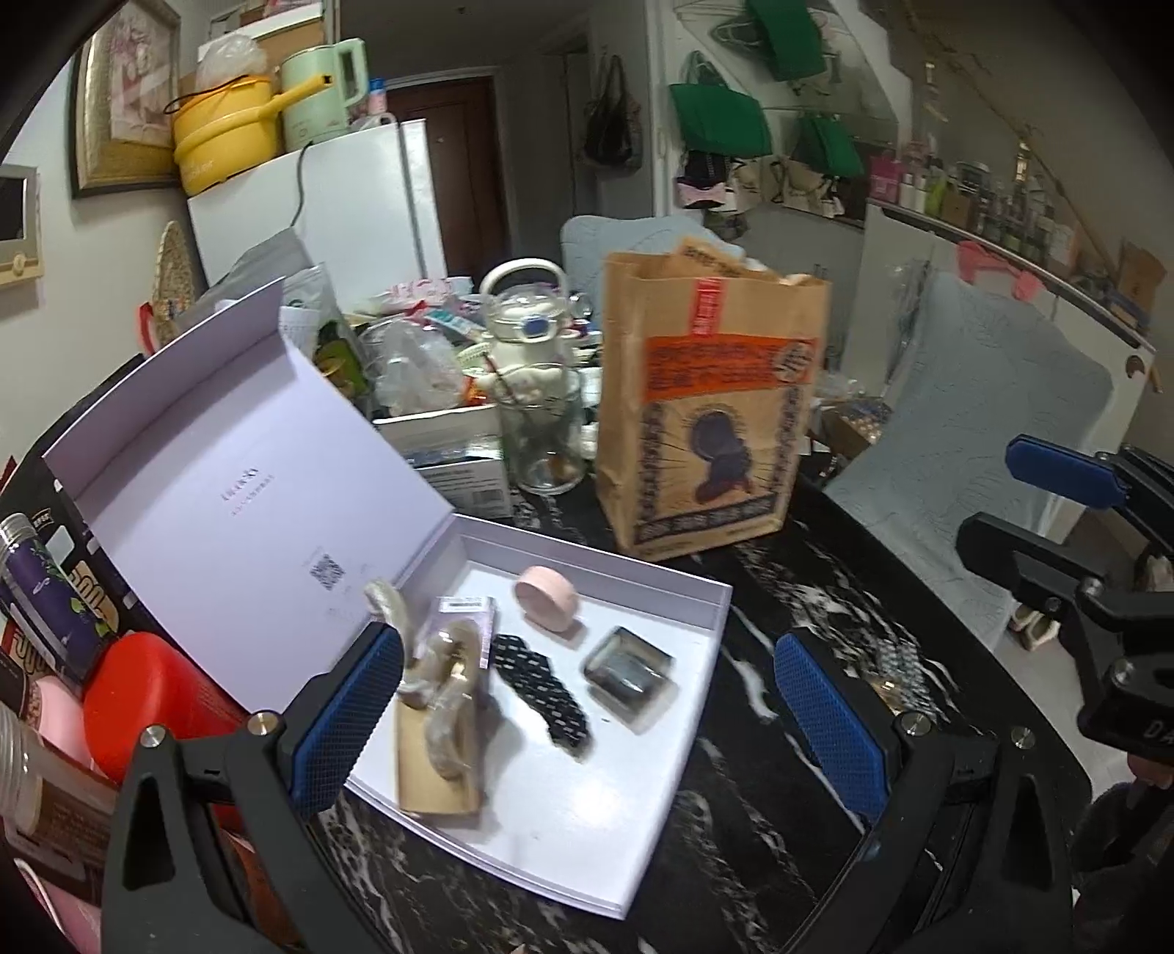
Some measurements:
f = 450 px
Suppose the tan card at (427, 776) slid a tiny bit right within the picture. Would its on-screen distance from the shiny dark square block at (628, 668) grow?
No.
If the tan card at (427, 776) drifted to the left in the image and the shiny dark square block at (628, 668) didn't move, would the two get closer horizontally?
No.
